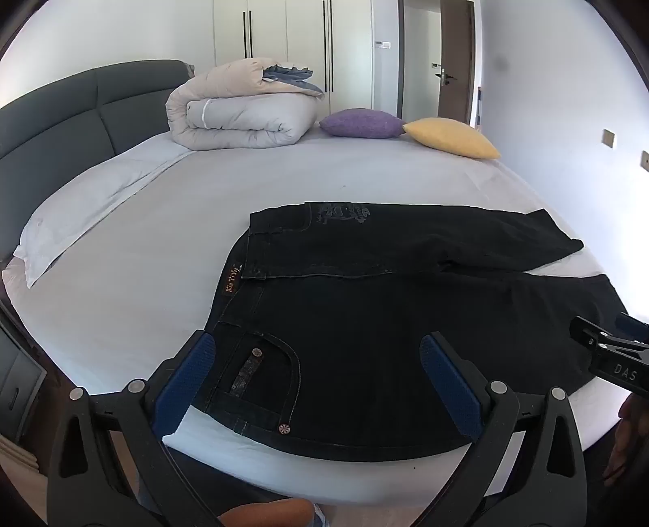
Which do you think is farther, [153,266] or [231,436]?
[153,266]

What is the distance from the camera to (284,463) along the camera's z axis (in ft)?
0.616

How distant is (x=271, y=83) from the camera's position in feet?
3.177

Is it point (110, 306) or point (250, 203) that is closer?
point (110, 306)

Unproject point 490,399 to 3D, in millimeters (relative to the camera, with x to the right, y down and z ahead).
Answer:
(58, 46, 61)

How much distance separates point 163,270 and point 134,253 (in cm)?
14.4

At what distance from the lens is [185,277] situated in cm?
41.2

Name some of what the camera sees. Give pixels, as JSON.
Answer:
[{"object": "black jeans", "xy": [365, 345]}]

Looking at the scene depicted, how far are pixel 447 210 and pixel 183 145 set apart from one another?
1359 mm

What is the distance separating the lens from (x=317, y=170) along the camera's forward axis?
76.3cm

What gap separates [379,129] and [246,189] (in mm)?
794

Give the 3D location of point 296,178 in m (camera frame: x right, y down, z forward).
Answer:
(-0.066, -0.259, 0.721)

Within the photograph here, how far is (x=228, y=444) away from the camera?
201 millimetres

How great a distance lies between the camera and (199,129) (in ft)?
3.610

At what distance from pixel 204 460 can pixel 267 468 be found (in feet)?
0.230

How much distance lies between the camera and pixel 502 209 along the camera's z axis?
565 millimetres

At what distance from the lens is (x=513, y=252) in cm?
41.7

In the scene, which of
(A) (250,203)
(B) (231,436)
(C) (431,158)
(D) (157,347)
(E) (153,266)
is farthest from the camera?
(C) (431,158)
